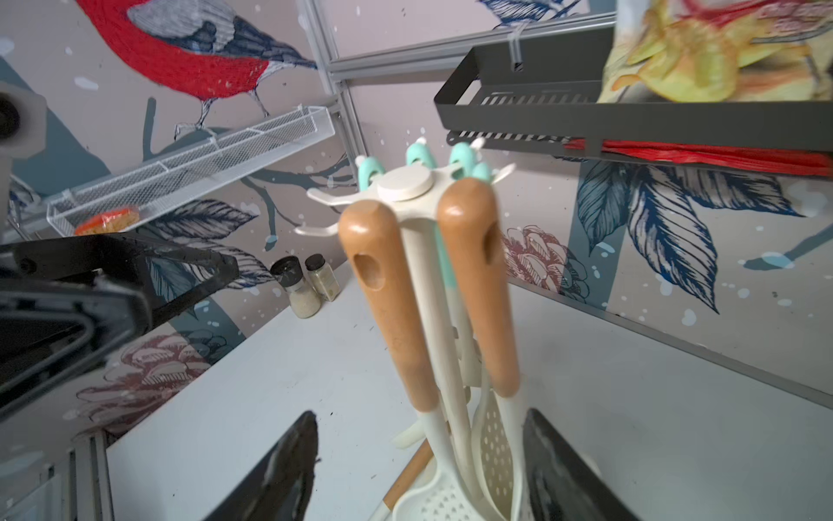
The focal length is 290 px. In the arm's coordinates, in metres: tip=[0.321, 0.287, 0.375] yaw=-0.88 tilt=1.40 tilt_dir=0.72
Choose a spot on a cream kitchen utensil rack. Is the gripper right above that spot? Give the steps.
Cream kitchen utensil rack: at (404, 187)
Spot straight below the gripper: below the image
Offset right in the image ~ 0.000 m
Offset up in the image ~ 0.077 m
Image right, in the arm's axes = (cos(yaw), sin(yaw)) = (cos(-0.88), sin(-0.88)) = (0.637, -0.771)
Image up, in the arm's axes = (-sin(yaw), cos(yaw)) = (0.771, 0.637)
Move = offset right * image right + offset up * image up = 0.000 * (0.637, -0.771) + 0.077 * (0.771, 0.637) = (0.059, 0.049) m
Goal = tip + move = (0.321, 0.287) + (0.059, 0.049) = (0.380, 0.336) m
Distance to move = sqrt(0.059**2 + 0.049**2) = 0.077 m
Lined up (within 0.02 m)? 0.077 >= 0.02, so no
